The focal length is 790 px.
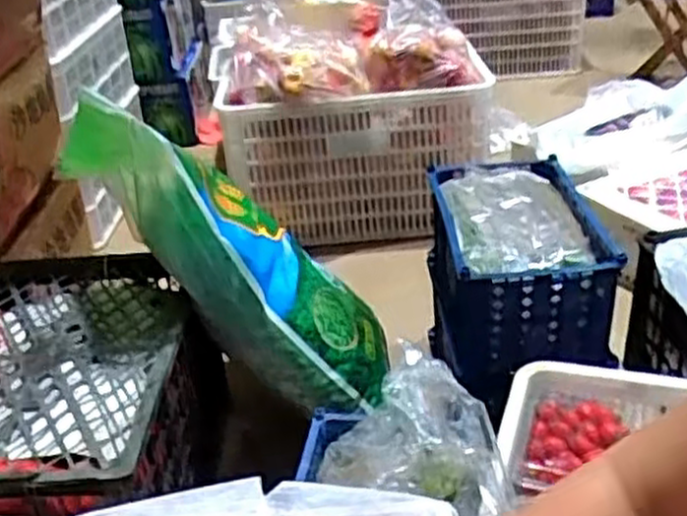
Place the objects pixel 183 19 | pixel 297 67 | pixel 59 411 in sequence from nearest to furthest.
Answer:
pixel 59 411 < pixel 297 67 < pixel 183 19

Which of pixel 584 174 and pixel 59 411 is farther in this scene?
pixel 584 174

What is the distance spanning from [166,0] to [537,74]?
1.246 meters

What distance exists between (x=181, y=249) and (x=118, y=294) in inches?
6.86

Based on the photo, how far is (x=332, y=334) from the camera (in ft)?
3.772

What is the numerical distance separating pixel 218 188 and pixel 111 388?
0.317 meters

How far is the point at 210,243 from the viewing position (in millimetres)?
1059

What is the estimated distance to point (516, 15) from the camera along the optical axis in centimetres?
255.9

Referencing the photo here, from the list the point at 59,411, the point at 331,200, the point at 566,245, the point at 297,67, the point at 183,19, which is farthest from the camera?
the point at 183,19

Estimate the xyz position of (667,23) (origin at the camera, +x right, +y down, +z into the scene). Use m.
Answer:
(1.030, -0.746, 2.506)

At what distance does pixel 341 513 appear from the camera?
579 mm

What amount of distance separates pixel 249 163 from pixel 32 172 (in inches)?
17.90

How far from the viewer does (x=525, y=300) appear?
1042 mm

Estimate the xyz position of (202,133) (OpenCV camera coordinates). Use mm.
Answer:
(-449, -396, 2502)

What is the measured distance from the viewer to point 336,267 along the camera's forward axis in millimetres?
1682

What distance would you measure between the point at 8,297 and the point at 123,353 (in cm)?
26.4

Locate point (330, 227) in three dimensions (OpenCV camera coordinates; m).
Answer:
(-0.031, -0.070, 1.832)

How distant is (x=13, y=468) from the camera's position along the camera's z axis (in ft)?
2.795

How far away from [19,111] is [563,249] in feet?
3.055

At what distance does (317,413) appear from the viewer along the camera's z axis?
107.1 centimetres

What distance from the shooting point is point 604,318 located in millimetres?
1056

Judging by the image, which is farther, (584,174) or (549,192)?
(584,174)

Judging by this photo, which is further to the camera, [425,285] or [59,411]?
[425,285]
